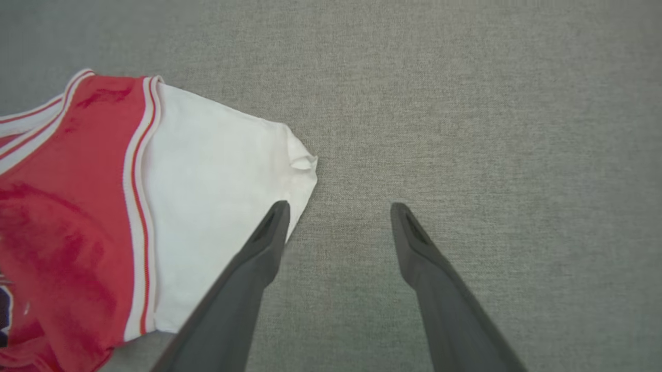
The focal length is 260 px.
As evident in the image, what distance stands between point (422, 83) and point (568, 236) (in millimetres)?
114

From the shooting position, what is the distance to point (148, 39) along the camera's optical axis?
0.19 metres

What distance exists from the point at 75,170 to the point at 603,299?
1.044ft

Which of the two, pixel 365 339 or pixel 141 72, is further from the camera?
pixel 141 72

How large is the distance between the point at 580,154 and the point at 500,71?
6.5 centimetres

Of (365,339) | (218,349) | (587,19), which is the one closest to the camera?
(218,349)

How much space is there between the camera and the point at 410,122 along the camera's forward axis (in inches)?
5.84

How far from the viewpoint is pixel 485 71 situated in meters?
0.15

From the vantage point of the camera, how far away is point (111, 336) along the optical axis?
0.14 meters

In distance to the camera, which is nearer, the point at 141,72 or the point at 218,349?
the point at 218,349

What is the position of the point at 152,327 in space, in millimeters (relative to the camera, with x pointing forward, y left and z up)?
(141, 102, -82)

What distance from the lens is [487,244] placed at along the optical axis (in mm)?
130

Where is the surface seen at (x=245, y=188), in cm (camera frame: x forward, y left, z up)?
(15.0, 5.0, -0.2)

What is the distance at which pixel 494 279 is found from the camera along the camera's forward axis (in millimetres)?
127

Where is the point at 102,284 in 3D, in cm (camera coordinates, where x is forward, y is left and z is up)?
(14.7, 13.7, -6.0)

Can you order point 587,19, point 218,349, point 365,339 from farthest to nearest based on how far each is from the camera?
point 587,19 > point 365,339 > point 218,349

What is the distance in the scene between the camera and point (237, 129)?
157mm

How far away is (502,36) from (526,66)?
25mm

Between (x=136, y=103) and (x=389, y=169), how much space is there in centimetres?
17.2

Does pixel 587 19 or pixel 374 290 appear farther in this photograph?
pixel 587 19

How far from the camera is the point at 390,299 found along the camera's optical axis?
0.13 metres

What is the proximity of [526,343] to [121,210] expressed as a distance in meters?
0.24

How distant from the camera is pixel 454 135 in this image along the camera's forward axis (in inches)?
5.66
